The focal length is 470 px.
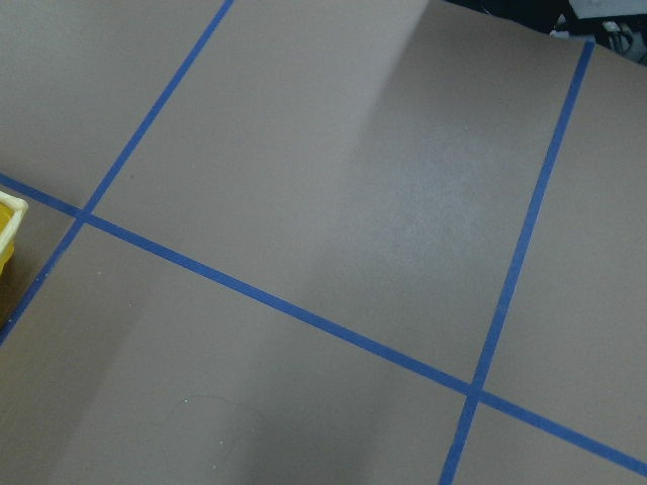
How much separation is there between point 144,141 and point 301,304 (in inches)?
9.52

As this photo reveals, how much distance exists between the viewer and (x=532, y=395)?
0.402 meters

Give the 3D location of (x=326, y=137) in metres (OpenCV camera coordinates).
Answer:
(0.002, -0.108, 0.489)

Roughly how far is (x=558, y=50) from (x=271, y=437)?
0.508 metres

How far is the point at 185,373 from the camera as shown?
410 mm

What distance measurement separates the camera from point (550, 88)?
0.508 metres

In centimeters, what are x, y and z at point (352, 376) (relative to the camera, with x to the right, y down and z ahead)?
(2.5, 11.9, 40.8)

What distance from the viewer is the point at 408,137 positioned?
0.488m

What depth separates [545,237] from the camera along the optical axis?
0.450 metres

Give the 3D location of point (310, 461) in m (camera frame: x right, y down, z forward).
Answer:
(-0.011, 0.183, 0.386)

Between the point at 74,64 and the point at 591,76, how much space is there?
577 millimetres

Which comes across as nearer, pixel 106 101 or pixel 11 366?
pixel 11 366

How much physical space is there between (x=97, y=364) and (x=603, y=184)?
20.17 inches

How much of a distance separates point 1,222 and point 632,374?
562 mm

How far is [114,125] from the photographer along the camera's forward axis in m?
0.497

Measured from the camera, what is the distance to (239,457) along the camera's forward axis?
0.387 metres

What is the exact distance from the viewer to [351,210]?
462 mm

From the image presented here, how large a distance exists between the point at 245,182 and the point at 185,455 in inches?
10.05

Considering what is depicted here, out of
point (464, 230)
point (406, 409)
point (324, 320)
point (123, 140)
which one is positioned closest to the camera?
point (406, 409)

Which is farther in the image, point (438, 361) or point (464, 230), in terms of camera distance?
point (464, 230)

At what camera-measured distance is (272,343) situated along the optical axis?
41.9 cm

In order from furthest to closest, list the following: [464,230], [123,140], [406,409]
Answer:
[123,140] > [464,230] > [406,409]

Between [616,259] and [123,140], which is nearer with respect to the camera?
[616,259]
